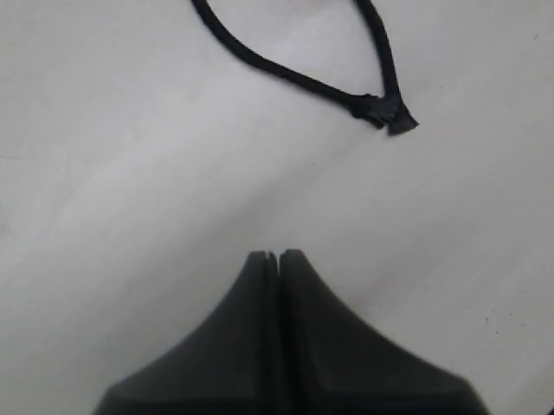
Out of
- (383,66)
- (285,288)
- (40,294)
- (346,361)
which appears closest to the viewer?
(346,361)

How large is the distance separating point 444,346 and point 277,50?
7.86 inches

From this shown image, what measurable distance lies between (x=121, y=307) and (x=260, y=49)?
15.8 centimetres

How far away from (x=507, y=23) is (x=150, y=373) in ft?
0.92

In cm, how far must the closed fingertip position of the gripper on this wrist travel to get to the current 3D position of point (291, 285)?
2.8

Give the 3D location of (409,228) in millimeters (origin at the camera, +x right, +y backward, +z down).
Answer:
(79, -252, 24)

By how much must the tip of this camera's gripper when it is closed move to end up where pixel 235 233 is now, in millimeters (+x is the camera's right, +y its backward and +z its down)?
(-24, -115, -7)

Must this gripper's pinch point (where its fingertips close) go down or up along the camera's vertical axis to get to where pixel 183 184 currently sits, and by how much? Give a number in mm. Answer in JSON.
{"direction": "up", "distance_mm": 34}

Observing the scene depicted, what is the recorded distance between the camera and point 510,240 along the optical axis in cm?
26.3

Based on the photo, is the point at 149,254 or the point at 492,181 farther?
the point at 492,181

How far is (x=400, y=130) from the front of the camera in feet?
0.81

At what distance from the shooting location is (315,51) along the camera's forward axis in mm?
241

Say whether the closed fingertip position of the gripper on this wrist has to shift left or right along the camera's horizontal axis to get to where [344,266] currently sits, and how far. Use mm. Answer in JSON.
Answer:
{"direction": "right", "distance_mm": 38}

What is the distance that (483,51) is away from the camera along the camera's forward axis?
257 mm

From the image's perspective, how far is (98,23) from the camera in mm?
223

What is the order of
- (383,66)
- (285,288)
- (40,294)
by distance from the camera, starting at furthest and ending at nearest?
1. (383,66)
2. (40,294)
3. (285,288)

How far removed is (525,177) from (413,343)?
0.12m

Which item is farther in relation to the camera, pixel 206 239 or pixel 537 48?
pixel 537 48

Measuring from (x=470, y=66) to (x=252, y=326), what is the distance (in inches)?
9.31

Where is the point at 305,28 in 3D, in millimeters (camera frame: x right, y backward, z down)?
(17, -240, -90)

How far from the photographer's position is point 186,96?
0.753ft

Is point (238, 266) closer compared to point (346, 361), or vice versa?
point (346, 361)

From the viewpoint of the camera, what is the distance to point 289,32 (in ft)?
0.78

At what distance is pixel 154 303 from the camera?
0.23m

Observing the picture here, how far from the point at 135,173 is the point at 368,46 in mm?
148

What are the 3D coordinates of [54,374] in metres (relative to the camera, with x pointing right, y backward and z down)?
(-0.113, -0.221, 0.096)

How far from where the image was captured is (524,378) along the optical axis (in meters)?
0.27
